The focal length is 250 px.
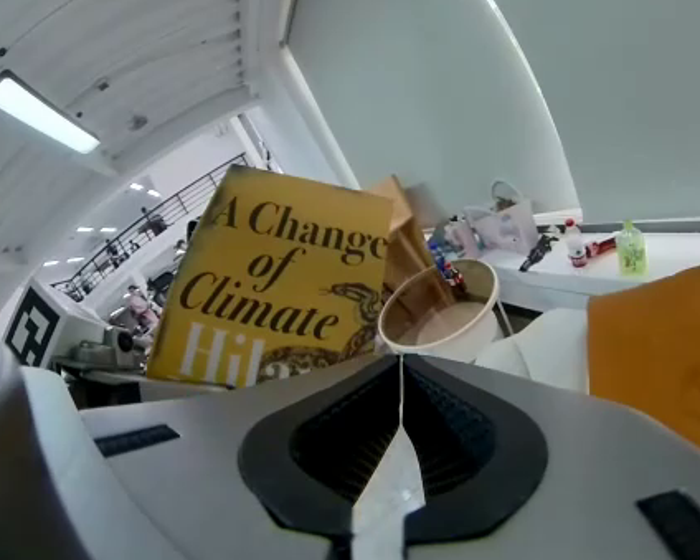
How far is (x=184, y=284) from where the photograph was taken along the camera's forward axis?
0.179 m

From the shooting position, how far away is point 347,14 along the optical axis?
95.4 cm

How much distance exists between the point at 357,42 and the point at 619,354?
1.807 meters

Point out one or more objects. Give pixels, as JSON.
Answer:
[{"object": "thin white sheet", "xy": [382, 486]}, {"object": "orange cushion", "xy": [667, 337]}]

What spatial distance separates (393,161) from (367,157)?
12.78 inches

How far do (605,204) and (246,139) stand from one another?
281.22 inches

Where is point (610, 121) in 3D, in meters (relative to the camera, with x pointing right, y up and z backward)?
(0.810, 0.478, -0.406)

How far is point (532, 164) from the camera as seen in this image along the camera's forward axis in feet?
2.647

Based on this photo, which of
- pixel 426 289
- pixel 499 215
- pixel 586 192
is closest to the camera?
pixel 586 192

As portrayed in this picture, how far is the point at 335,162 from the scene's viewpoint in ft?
6.775

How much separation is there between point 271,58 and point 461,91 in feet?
6.032

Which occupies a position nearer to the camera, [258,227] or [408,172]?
[258,227]

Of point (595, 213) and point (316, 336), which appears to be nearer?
point (316, 336)

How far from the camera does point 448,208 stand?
1.464 metres

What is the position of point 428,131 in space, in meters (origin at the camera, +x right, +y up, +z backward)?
(0.410, 0.816, -1.154)

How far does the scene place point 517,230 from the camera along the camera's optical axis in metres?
0.965

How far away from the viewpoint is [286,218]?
0.199m

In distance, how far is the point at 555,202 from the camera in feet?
2.758
